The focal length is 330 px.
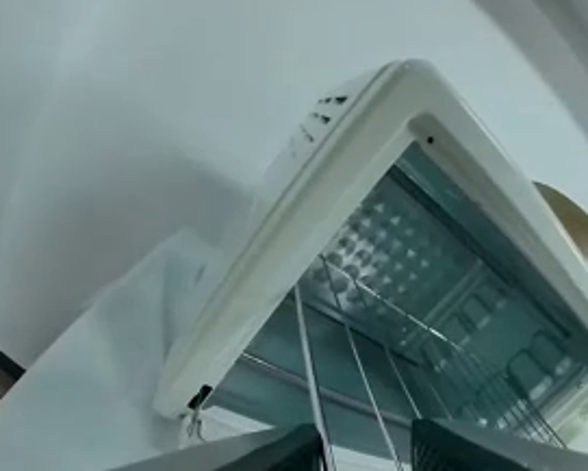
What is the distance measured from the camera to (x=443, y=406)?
367mm

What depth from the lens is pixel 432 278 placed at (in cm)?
43.4

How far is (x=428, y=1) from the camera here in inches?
17.82

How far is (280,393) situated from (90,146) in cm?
55.0

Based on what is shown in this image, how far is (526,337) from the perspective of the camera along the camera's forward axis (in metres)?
0.316

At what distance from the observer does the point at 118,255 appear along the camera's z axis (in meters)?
0.604

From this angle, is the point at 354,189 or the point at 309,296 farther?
the point at 309,296

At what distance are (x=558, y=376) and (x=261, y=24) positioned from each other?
2.094 feet

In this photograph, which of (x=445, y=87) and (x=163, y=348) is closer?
(x=445, y=87)

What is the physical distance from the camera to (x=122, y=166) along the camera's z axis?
56.6cm

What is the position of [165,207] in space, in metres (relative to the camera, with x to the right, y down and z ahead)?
(-0.224, -0.050, 0.576)

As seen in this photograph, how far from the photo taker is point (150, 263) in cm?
35.3

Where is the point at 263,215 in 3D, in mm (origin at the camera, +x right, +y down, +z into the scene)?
(-15, -10, 167)

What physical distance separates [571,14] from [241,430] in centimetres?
80.4

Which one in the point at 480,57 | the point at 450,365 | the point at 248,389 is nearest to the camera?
the point at 248,389

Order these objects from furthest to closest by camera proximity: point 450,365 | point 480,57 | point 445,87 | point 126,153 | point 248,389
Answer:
point 126,153, point 480,57, point 450,365, point 248,389, point 445,87

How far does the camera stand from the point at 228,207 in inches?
22.38

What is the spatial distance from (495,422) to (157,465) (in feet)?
1.220

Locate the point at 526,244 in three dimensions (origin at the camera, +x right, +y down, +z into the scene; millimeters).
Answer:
(132, 4, 158)

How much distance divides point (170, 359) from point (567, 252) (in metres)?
0.265

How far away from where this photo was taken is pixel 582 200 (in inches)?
19.87

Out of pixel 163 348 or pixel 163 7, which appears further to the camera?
pixel 163 7

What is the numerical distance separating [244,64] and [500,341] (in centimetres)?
55.9
